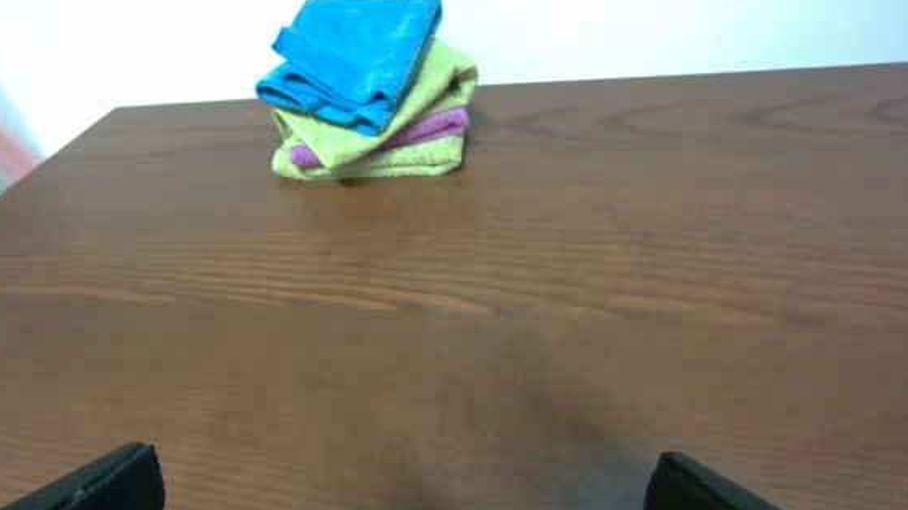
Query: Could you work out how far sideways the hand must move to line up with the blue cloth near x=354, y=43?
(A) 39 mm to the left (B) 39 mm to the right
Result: A
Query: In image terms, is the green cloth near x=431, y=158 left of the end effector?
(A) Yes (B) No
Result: B
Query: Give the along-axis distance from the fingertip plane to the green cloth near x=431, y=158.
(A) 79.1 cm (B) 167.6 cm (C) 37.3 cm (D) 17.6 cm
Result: C
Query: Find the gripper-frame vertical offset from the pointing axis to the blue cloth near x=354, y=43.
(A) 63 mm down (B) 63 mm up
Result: B
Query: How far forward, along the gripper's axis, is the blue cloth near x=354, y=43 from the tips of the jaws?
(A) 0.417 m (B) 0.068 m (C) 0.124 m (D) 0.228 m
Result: A
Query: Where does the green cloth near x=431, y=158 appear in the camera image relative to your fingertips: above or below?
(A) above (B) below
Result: A
